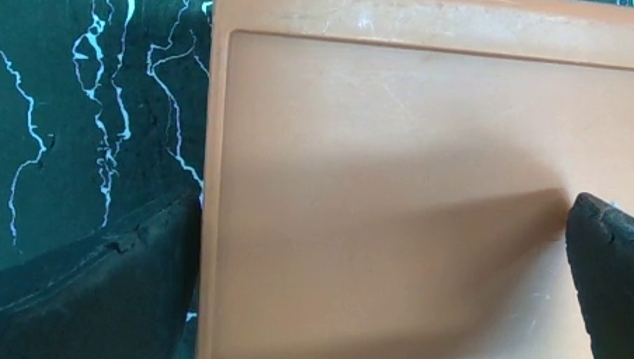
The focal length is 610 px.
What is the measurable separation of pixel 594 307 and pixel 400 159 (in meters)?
0.053

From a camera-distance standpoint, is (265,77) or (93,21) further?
(93,21)

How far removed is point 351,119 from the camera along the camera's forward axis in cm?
13.0

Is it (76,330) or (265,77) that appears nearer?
(76,330)

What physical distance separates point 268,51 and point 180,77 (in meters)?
0.152

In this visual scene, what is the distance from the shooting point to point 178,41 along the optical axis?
26.3 centimetres

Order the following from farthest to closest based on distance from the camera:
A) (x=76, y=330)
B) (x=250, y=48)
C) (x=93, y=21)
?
1. (x=93, y=21)
2. (x=250, y=48)
3. (x=76, y=330)

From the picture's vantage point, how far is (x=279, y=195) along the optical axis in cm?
13.2

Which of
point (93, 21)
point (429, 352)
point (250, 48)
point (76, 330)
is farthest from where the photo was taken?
point (93, 21)

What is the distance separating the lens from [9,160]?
0.264 metres

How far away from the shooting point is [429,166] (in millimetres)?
135

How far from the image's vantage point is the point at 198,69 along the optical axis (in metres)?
0.267

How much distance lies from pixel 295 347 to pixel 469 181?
54 millimetres

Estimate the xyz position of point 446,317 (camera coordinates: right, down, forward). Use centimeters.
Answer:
(3.1, 3.3, 14.4)

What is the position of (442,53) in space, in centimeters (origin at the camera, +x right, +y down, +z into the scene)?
(2.8, -2.8, 12.9)

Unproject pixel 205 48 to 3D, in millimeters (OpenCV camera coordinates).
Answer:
(-48, -58, 270)

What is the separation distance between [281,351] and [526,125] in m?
0.075

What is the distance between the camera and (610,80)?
0.136 meters

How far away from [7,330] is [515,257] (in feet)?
0.349

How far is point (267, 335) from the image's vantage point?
138 millimetres

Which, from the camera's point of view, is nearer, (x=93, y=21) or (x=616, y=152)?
(x=616, y=152)

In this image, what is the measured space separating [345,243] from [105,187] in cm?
16.5

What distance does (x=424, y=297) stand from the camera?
142mm
